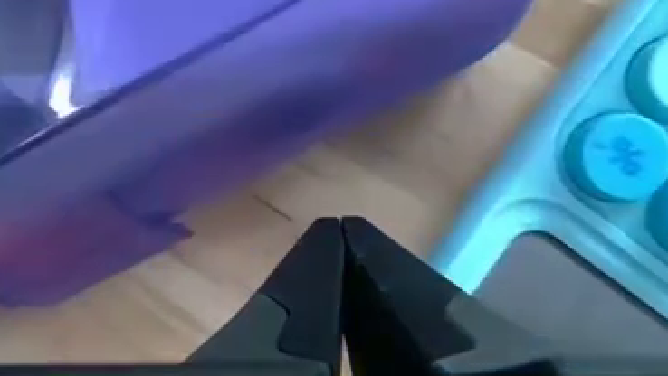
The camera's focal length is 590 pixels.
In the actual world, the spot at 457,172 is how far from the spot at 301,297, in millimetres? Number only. 82
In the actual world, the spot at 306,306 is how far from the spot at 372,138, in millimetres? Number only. 83
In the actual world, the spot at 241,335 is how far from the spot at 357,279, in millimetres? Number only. 26
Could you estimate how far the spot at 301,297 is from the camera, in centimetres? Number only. 7.3
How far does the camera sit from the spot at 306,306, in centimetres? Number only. 7.1
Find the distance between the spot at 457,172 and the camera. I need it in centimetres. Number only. 14.6
